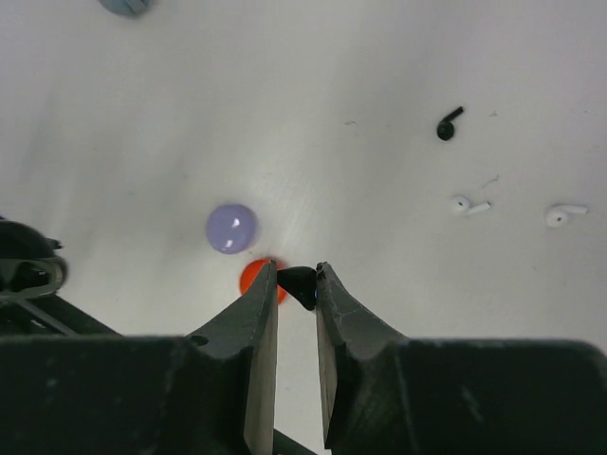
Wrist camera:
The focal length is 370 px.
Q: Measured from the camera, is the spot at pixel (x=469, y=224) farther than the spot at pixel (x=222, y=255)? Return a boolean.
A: false
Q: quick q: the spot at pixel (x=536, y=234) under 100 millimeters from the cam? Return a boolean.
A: false
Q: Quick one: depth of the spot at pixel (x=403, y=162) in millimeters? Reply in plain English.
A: The camera is 339 millimeters from the spot at pixel (x=403, y=162).
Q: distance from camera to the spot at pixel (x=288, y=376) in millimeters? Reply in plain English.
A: It's about 368 millimeters away.
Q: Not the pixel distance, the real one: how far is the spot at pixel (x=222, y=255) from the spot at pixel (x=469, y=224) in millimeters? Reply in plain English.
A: They're about 239 millimeters apart.
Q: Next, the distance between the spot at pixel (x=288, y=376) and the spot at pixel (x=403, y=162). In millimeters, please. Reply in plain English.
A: I get 236 millimeters.
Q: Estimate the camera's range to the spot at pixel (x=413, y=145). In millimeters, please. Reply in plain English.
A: I'd say 337 millimeters.
